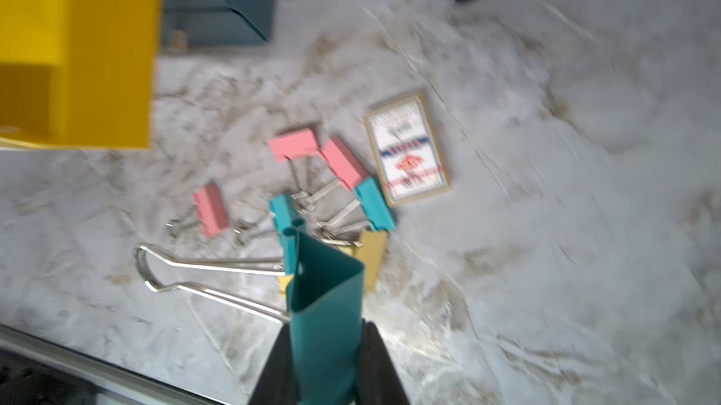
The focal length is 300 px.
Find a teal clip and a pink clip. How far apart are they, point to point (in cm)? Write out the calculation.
Teal clip: pixel (367, 192), depth ~ 29.9 cm
Pink clip: pixel (340, 158), depth ~ 30.6 cm
Gap in the image plane ~ 4.1 cm
Depth gap = 30.6 - 29.9 = 0.7 cm
Total distance = sqrt(gap in the image plane**2 + depth gap**2) = sqrt(4.1**2 + 0.7**2) = 4.2 cm
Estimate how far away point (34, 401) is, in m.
0.393
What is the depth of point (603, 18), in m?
0.265
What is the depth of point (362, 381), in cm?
7.1
